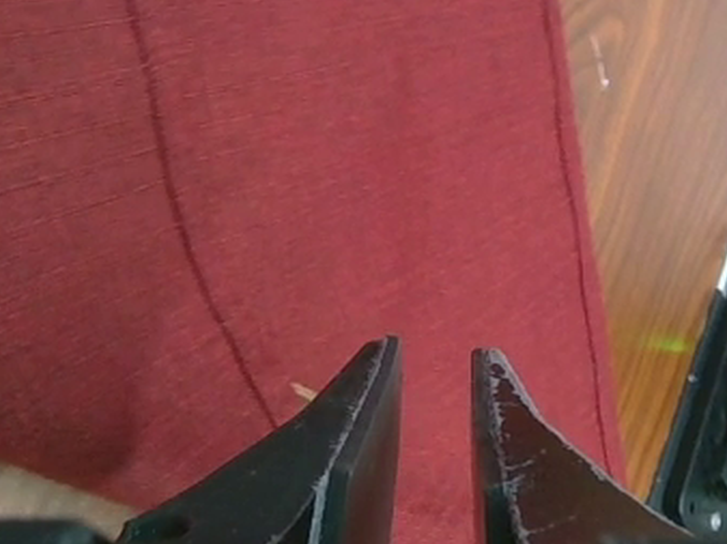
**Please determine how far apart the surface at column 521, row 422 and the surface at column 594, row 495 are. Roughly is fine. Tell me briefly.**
Roughly 23 mm in a straight line.

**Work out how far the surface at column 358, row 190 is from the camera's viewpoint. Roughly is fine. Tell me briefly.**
243 mm.

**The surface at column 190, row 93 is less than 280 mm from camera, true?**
yes

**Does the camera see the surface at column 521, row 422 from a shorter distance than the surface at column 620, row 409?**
yes

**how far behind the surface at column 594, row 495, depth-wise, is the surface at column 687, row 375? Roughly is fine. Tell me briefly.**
The surface at column 687, row 375 sits 348 mm further back.

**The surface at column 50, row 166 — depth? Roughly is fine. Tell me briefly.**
It's about 180 mm away.

